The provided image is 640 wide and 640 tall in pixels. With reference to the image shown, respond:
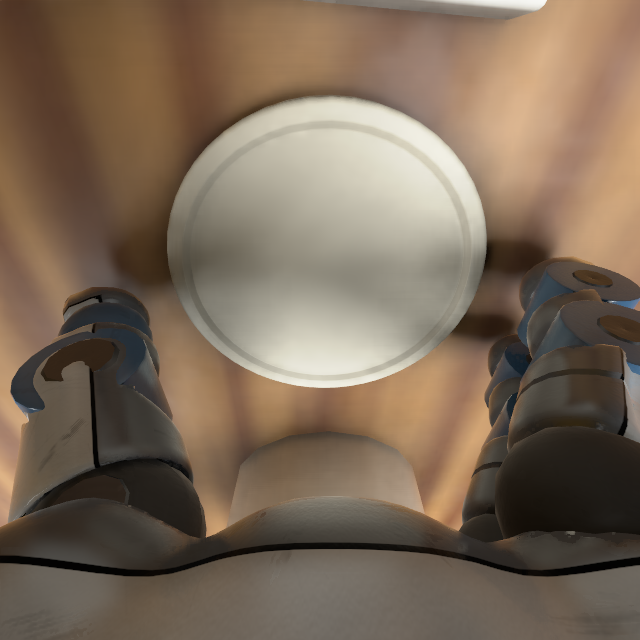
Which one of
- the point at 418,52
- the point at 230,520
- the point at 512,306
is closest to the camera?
the point at 418,52

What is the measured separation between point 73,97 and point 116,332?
0.06 metres

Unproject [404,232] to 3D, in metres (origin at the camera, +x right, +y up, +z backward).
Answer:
(0.026, 0.027, -0.102)

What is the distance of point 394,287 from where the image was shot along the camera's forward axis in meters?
0.11

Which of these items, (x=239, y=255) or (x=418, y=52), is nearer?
(x=418, y=52)

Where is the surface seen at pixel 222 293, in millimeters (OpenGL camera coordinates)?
(-34, 9, -115)

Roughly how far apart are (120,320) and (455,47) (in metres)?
0.11

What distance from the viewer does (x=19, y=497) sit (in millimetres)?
53

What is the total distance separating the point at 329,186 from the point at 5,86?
88mm

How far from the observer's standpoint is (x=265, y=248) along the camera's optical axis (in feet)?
0.34

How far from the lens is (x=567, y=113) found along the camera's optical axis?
0.09m

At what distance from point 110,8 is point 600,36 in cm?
11.8

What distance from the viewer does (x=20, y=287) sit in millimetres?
122

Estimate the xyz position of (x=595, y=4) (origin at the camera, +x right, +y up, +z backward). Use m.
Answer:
(0.064, 0.074, -0.077)

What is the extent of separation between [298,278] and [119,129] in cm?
6.5

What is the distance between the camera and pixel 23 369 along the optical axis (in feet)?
0.24

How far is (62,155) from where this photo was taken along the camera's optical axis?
0.313 ft

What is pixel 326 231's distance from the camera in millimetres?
102

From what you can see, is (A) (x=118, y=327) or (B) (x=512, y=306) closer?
(A) (x=118, y=327)

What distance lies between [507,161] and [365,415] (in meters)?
0.12

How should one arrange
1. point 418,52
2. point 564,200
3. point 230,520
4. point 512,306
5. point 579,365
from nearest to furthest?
point 579,365 < point 418,52 < point 564,200 < point 512,306 < point 230,520

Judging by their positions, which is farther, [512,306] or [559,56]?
[512,306]

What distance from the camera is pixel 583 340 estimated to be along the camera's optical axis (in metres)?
0.06
